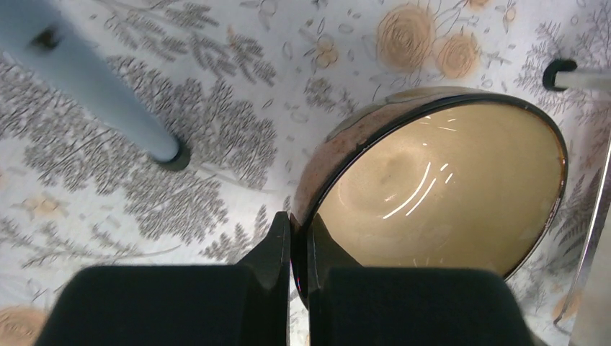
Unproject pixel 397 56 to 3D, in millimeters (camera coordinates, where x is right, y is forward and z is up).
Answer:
(56, 192, 75)

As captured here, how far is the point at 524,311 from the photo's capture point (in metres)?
0.331

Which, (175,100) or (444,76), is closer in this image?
(175,100)

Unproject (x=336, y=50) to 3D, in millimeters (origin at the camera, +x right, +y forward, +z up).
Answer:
(18, 182, 74)

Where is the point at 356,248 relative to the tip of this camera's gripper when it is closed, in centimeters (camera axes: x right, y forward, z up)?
(3.0, 2.7, -2.2)

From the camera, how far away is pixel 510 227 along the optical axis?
0.163 m

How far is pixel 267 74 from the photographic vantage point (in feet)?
0.581

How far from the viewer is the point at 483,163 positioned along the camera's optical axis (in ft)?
0.527

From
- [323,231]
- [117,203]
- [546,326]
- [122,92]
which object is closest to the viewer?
[122,92]

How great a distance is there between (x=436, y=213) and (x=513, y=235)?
4.0cm

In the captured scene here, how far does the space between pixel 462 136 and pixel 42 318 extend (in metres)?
0.276

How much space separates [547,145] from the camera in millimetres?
132

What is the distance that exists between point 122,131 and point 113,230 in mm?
111

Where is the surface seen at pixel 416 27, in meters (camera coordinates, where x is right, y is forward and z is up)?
(0.067, 0.188, 0.091)

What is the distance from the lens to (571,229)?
11.79 inches

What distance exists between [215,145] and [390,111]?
11.2 cm

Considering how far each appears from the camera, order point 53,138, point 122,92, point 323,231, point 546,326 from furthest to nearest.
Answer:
point 546,326, point 53,138, point 323,231, point 122,92

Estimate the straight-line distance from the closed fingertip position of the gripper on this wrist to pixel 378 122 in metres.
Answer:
0.062

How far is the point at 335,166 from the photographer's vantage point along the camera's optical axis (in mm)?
104

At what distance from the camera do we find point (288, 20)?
170 millimetres

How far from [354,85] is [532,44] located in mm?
134

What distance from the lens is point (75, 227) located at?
0.595 feet

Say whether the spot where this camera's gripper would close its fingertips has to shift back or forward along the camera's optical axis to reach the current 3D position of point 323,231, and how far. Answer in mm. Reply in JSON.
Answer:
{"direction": "back", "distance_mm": 35}

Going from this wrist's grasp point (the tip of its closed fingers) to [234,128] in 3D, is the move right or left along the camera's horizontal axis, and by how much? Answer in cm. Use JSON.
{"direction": "left", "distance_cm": 4.1}

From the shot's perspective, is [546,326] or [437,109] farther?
[546,326]

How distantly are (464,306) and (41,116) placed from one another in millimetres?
202

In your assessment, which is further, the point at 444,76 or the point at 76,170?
the point at 444,76
